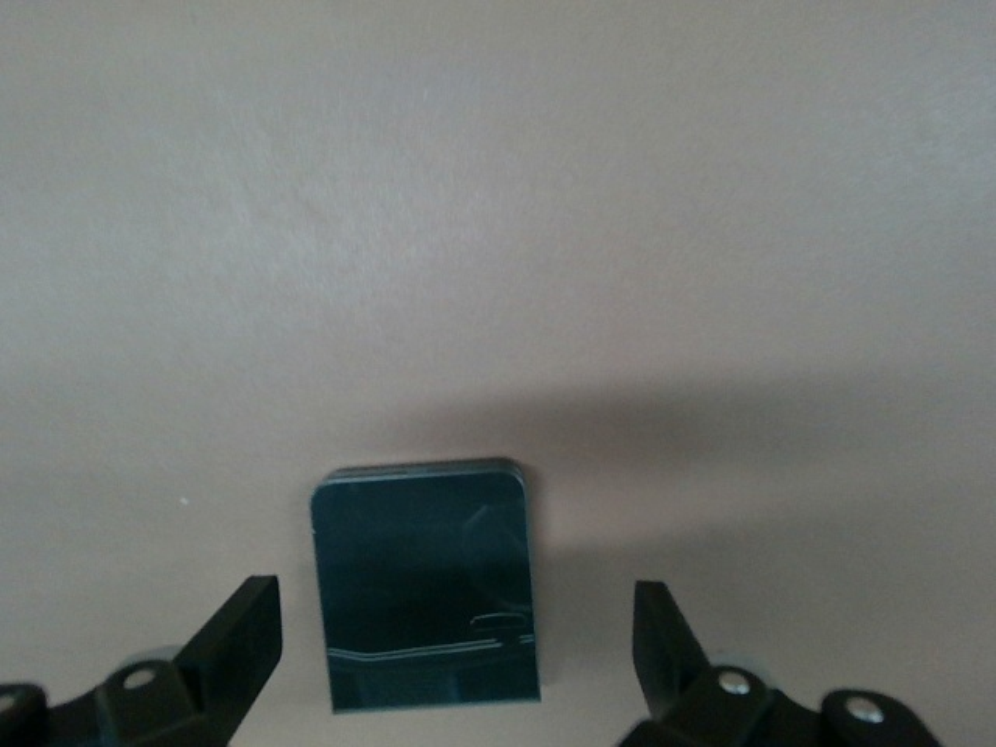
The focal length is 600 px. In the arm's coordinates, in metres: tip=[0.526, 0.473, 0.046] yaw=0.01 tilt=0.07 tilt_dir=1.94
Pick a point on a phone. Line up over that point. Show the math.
Phone: pixel (420, 543)
Spot straight below the gripper: (470, 549)
Error right in the image: about -0.016 m
Error up in the image: about 0.002 m
Image right, in the arm's axes = (cos(yaw), sin(yaw)) = (cos(0.01), sin(0.01)) = (1.000, 0.010)
Image up, in the arm's axes = (-sin(yaw), cos(yaw)) = (-0.010, 1.000)
Move = error right * image right + error up * image up = -0.016 * (1.000, 0.010) + 0.002 * (-0.010, 1.000) = (-0.016, 0.002) m
Target = tip + move = (0.526, 0.473) + (-0.016, 0.002) = (0.510, 0.475) m
Distance to move = sqrt((-0.016)^2 + 0.002^2) = 0.016 m
Lined up already (within 0.02 m)? 0.016 < 0.02, so yes
